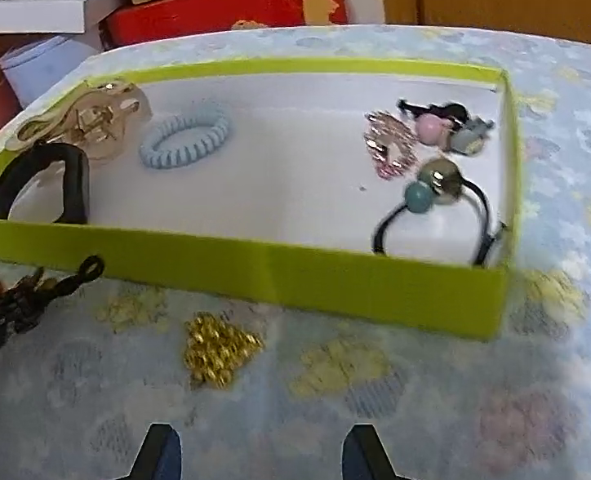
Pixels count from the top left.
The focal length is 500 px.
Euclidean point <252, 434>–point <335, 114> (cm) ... 19.0
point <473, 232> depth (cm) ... 19.5
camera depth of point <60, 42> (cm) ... 69.5
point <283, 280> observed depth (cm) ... 17.0
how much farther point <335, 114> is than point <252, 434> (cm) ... 13.3
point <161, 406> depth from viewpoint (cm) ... 15.6
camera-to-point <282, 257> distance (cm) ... 16.2
